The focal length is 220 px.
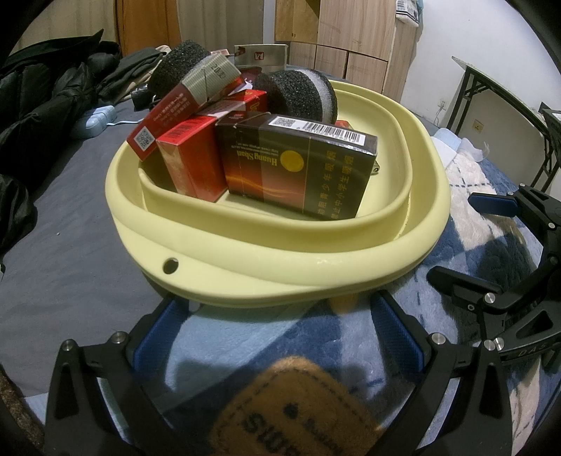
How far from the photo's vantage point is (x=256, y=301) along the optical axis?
0.251ft

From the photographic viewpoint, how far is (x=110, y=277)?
0.114 m

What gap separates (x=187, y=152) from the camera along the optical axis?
4.32 inches

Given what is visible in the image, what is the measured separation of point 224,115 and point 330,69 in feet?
6.299

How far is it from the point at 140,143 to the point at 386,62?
1.742 m

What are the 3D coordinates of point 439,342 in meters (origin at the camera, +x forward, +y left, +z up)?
(0.063, -0.066, -0.045)

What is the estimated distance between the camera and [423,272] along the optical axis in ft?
0.394

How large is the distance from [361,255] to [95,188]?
0.813ft

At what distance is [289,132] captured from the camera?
0.104 meters

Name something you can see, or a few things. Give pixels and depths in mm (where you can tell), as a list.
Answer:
- dark Huang Shan box (298, 165): 116 mm
- black-legged table (491, 91)
- pale yellow basin (281, 281): 76 mm

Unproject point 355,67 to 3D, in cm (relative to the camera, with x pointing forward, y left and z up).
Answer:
(126.4, -60.6, 129.7)

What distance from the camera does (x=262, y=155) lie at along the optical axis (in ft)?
0.395

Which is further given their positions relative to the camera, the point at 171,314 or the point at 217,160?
the point at 217,160

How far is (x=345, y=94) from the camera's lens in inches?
7.95

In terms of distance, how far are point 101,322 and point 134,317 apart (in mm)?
29

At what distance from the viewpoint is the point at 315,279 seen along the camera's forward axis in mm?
75

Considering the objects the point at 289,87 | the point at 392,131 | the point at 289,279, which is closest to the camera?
the point at 289,279

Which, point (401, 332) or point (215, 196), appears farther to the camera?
point (215, 196)
